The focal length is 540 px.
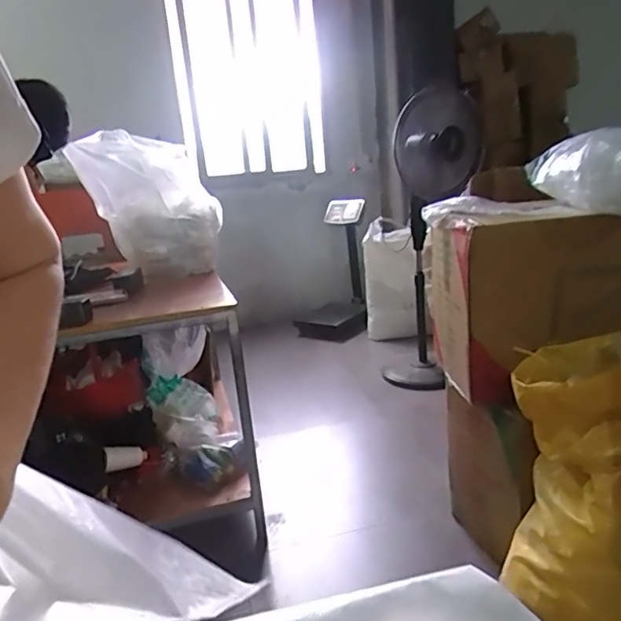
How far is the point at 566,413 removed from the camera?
920 mm

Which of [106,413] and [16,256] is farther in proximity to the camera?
[106,413]

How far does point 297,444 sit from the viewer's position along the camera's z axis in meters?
2.12

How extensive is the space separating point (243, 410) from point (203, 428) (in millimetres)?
337

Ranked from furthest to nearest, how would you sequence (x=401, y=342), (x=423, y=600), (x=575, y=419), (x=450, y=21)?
1. (x=401, y=342)
2. (x=450, y=21)
3. (x=575, y=419)
4. (x=423, y=600)

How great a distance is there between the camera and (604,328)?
1.13 m

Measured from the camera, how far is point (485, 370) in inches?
45.67

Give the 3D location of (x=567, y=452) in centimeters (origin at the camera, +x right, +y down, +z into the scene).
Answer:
(44.9, 24.8, 94.5)

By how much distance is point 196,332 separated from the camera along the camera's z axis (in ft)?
5.82

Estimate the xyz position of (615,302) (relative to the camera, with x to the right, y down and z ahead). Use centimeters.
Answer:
(60.8, -1.6, 108.2)

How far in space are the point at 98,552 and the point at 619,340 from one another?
973 millimetres

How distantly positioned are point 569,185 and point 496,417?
0.53 meters

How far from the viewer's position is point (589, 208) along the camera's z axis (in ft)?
3.69

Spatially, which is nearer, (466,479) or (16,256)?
(16,256)

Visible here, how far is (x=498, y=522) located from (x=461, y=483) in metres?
0.13

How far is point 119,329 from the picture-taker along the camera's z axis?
120.4 cm

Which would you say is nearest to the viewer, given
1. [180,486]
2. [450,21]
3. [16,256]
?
[16,256]

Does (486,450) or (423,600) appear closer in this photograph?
(423,600)

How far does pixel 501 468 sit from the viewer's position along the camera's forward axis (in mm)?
1282

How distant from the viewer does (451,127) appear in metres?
2.03

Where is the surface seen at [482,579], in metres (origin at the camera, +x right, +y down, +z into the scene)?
(0.165, 0.258, 0.519)

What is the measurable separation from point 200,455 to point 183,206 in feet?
2.60

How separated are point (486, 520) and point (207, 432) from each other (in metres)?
0.82
